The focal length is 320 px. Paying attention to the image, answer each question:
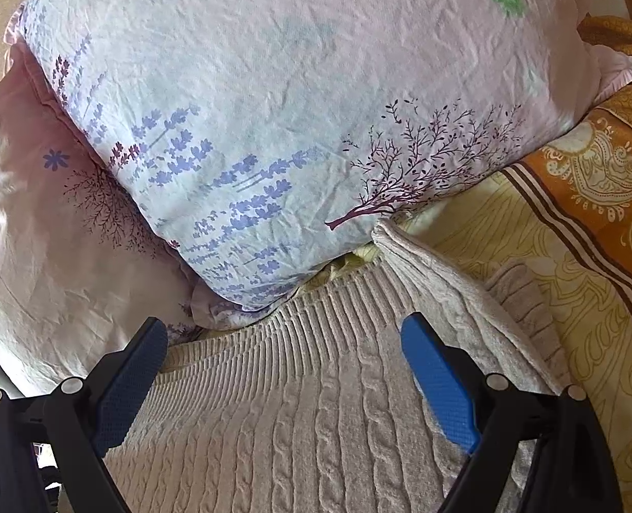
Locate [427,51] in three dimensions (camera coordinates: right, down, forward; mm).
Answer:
(56, -95, 120)

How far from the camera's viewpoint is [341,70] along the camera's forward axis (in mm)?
130

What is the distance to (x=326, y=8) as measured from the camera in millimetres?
109

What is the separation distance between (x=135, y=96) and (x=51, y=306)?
0.771ft

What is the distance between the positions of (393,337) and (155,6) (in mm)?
226

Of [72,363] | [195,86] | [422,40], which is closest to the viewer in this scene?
[422,40]

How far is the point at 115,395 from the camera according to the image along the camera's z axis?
0.222 ft

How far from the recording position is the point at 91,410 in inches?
2.31

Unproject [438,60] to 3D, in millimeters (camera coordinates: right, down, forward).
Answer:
(61, -92, 123)

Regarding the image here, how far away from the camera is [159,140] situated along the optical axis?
169 mm

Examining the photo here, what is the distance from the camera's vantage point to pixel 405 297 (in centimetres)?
18.1

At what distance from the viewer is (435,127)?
150 millimetres

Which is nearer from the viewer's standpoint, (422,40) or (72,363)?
(422,40)

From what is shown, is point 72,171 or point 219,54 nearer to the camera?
point 219,54

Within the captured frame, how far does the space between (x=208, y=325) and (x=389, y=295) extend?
7.80 inches

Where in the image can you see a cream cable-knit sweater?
(285,452)

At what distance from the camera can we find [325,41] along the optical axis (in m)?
0.120

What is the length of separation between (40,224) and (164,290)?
13.8cm
